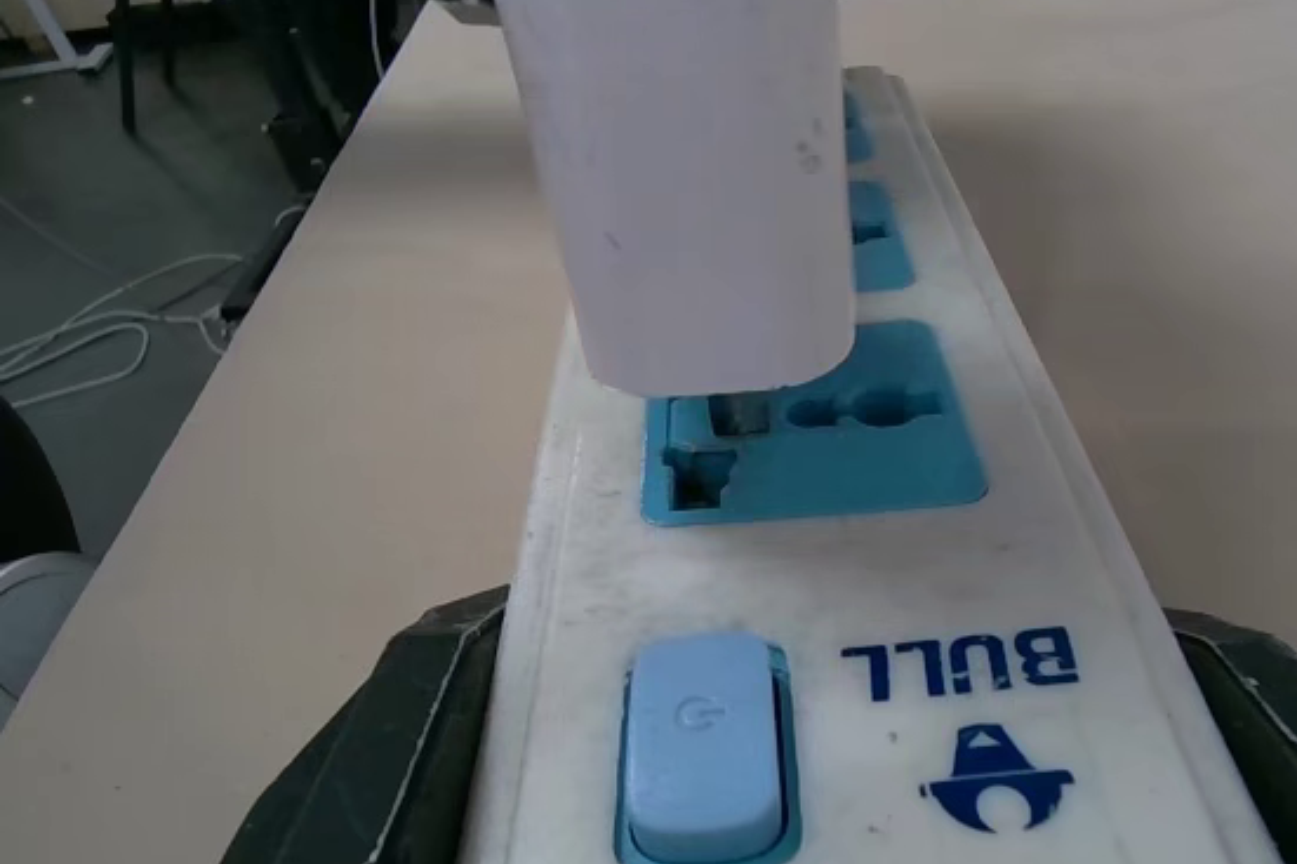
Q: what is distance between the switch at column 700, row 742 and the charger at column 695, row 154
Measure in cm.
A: 4.2 centimetres
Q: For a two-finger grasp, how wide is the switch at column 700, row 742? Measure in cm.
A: 1.1 centimetres
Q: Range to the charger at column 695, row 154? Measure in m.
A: 0.065 metres
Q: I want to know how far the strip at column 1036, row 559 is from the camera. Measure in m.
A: 0.079 metres
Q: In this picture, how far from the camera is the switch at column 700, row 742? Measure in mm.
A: 67 millimetres
